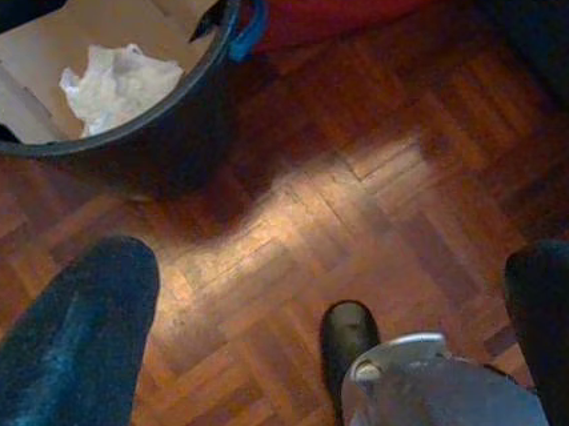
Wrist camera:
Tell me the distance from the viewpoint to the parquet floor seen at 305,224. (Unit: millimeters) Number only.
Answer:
625
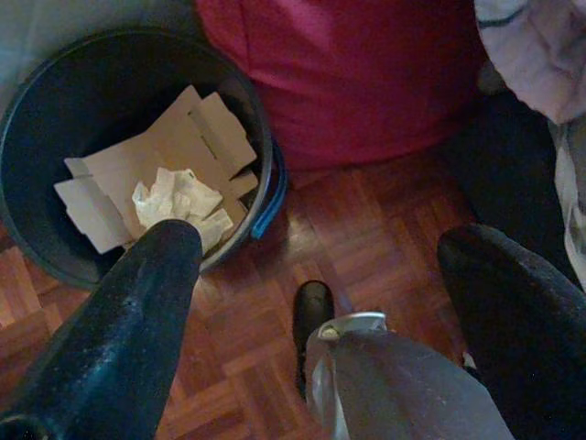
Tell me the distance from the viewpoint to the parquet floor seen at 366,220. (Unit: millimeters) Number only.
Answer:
605
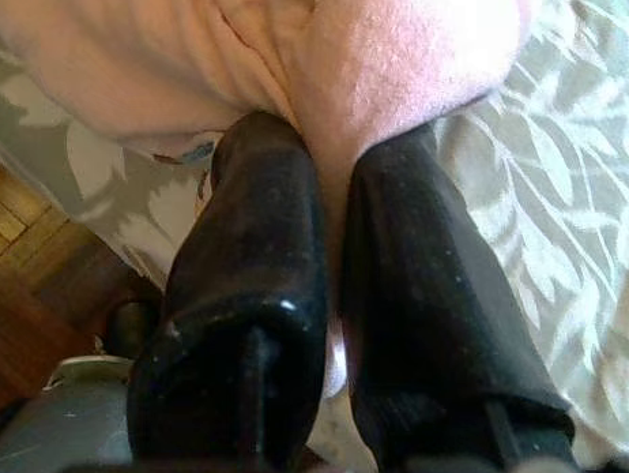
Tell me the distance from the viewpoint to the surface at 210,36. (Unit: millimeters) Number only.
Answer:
86
